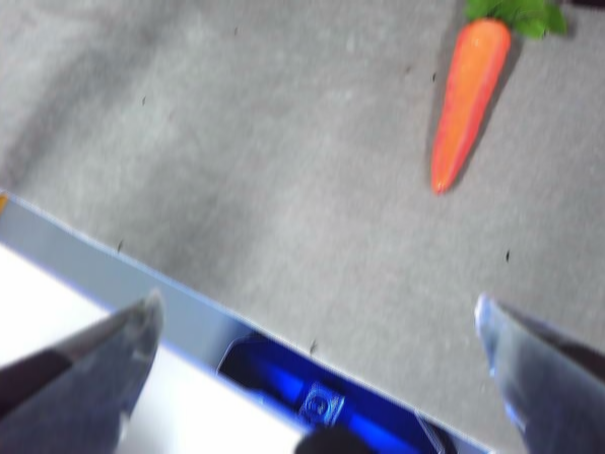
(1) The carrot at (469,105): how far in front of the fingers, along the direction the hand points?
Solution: 242 mm
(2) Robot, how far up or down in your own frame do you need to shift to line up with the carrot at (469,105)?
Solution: 27 mm up
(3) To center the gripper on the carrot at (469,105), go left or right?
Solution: Right
